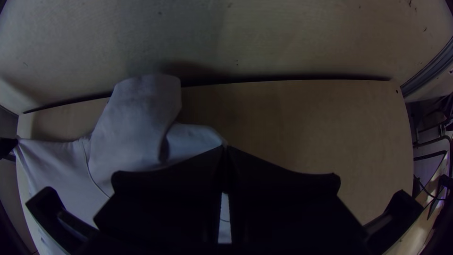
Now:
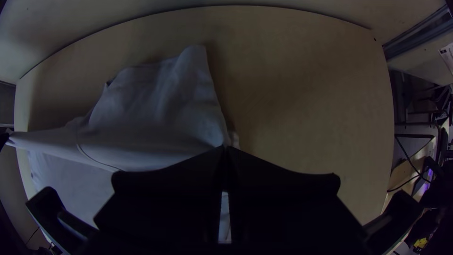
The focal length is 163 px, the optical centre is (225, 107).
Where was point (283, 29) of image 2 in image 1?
[310, 112]
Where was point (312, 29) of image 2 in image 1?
[340, 104]
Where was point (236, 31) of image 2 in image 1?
[255, 121]
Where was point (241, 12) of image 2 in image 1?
[261, 91]
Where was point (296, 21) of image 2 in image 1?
[323, 96]
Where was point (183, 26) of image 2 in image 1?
[189, 112]
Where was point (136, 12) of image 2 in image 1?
hidden
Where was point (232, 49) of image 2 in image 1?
[252, 147]
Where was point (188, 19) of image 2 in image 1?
[196, 102]
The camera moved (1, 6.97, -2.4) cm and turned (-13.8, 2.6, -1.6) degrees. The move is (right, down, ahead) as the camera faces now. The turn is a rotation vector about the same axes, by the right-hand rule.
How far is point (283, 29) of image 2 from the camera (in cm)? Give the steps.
Same point in image 1: (310, 112)
Lens distortion: too large to triangulate
Estimated depth ~ 18.5 cm
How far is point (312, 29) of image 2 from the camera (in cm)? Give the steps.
Same point in image 1: (340, 104)
Lens distortion: too large to triangulate
Estimated depth ~ 18.5 cm
